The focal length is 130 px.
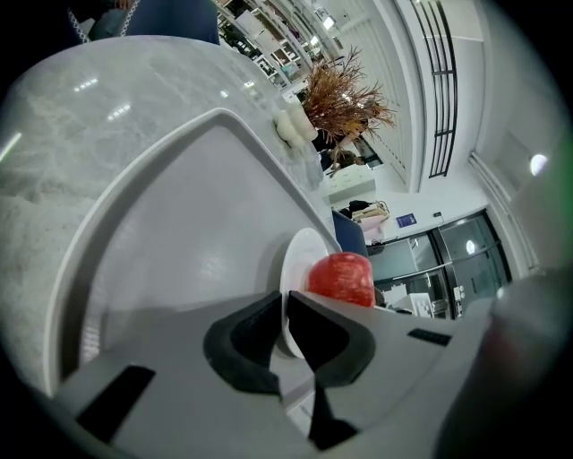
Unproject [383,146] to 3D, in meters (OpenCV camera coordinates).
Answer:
(3.153, -2.573, 3.407)

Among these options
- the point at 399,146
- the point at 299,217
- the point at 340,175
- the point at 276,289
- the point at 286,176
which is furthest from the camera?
the point at 340,175

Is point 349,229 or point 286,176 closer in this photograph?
point 286,176

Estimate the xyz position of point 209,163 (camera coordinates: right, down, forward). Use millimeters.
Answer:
(-65, -54, 101)

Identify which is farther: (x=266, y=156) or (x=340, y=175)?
(x=340, y=175)

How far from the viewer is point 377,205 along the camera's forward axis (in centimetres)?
275.3

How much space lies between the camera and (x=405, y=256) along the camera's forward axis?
257.6 centimetres

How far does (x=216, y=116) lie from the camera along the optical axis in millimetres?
98

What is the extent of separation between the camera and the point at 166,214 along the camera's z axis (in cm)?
6.8

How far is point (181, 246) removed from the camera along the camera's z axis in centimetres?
7.3

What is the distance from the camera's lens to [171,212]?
0.071 meters

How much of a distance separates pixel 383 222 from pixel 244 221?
3.575 metres

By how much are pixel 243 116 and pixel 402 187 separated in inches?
171.42

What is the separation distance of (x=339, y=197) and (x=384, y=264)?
219.8cm

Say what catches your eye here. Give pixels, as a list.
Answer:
- plate [300,258]
- apple [342,278]

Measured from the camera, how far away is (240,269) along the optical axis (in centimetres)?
10.8

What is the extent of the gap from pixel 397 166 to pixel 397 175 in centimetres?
26.3

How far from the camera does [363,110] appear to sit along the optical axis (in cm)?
20.9
